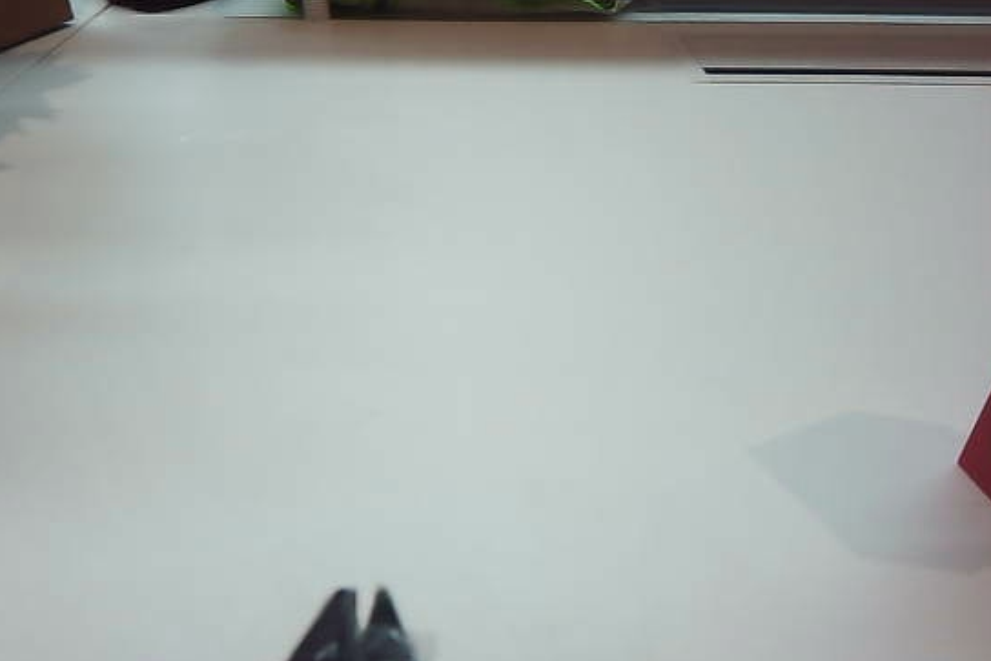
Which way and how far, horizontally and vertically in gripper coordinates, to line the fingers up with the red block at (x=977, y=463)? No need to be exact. right 8 inches, down 5 inches
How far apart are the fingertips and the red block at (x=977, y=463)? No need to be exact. 11 inches
